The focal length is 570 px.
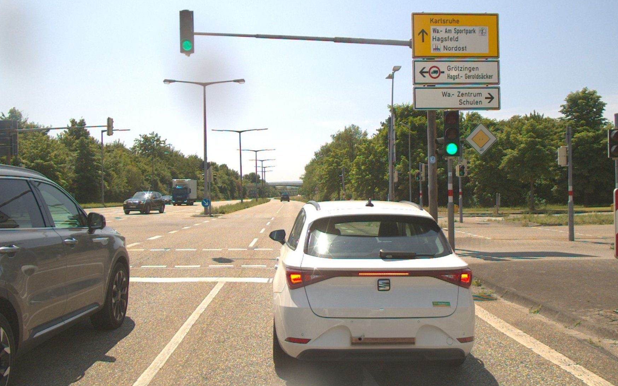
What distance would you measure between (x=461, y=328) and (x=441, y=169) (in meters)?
55.1

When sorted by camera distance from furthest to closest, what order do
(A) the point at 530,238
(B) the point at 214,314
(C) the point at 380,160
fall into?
(C) the point at 380,160 → (A) the point at 530,238 → (B) the point at 214,314

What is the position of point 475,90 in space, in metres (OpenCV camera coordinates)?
(4.83, -2.84, 16.55)

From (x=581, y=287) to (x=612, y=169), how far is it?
5452 cm

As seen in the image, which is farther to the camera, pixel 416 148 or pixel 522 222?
pixel 416 148

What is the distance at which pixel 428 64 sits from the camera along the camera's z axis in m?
16.4

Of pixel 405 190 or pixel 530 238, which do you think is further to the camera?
pixel 405 190

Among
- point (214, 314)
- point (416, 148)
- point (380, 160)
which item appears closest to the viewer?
point (214, 314)

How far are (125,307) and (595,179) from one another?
182 feet

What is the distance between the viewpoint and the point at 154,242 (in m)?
18.1

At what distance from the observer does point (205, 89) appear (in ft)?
131

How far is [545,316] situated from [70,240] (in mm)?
5551

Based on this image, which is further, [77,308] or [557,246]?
[557,246]

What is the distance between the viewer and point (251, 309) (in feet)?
25.0

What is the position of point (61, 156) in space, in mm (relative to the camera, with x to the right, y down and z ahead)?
(-29494, -4111, 68179)

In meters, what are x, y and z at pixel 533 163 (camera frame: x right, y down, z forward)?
(18.12, -2.25, 45.91)

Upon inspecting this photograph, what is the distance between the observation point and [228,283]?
9.74 meters

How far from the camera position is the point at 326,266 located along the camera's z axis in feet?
14.1

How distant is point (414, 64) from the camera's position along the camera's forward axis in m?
16.1

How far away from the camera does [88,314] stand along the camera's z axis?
219 inches

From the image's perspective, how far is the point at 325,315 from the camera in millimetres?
4239

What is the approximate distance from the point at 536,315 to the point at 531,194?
5409 cm

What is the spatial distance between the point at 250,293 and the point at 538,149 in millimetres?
42748
